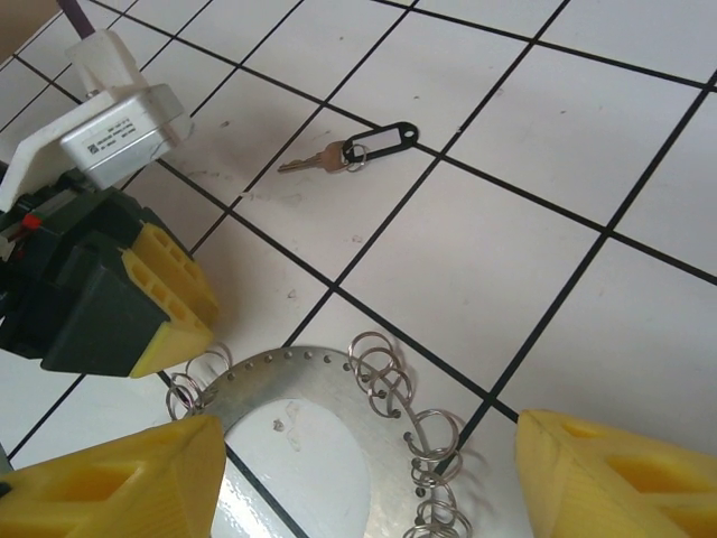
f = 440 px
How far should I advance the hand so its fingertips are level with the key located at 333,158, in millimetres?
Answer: 217 mm.
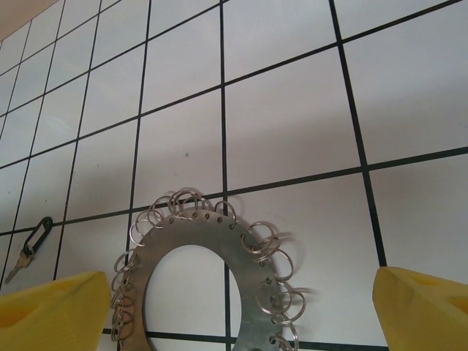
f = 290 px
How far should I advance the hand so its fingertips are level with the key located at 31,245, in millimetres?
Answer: 183 mm.
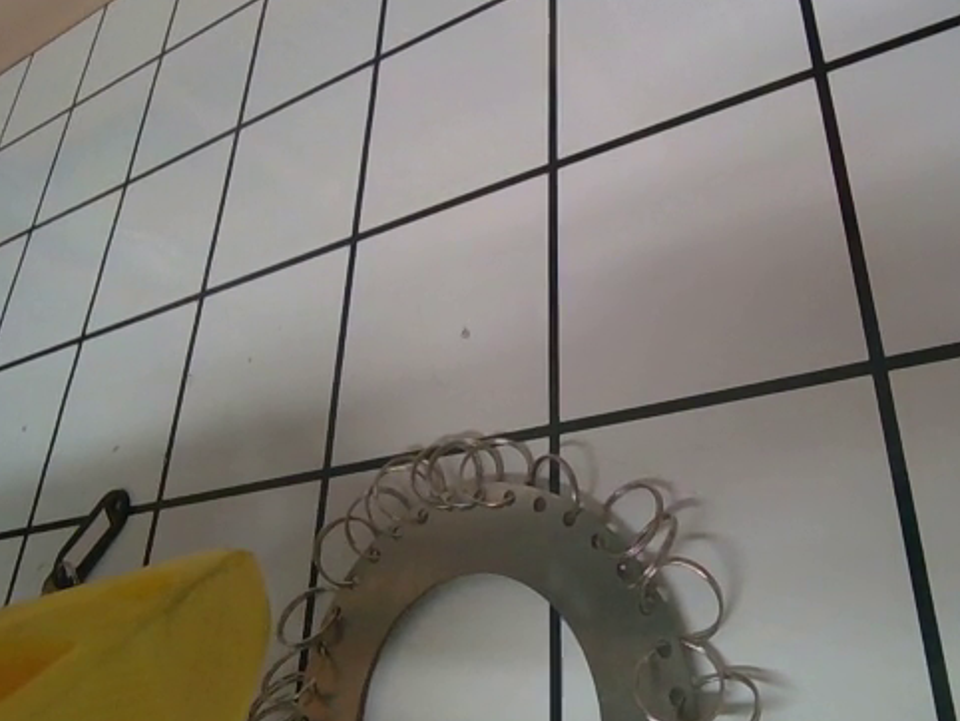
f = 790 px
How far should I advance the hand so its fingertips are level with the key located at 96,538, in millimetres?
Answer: 188 mm.
